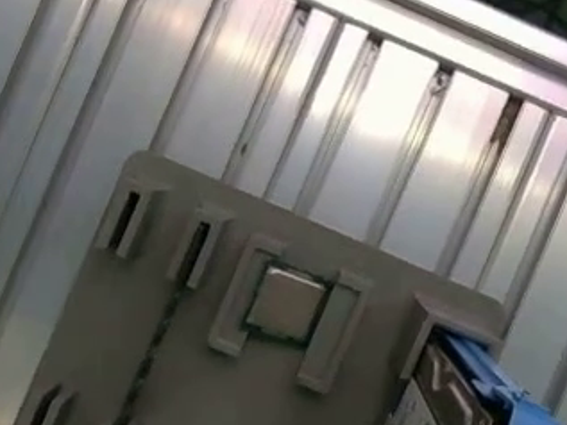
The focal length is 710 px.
**Depth reading at pixel (253, 24)? I need it in cm.**
36.4 cm.

**how far away is pixel (555, 102) from the camera in this shot
I need it in cm.**
35.7 cm.

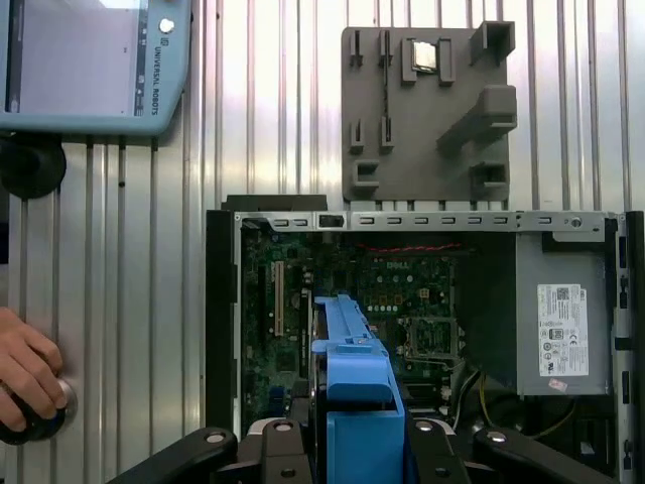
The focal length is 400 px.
**Depth reading at pixel (636, 234)? I need it in cm.**
32.9 cm.

**how far away is pixel (350, 351) from the camera in this shot
I need it in cm.**
13.1 cm.

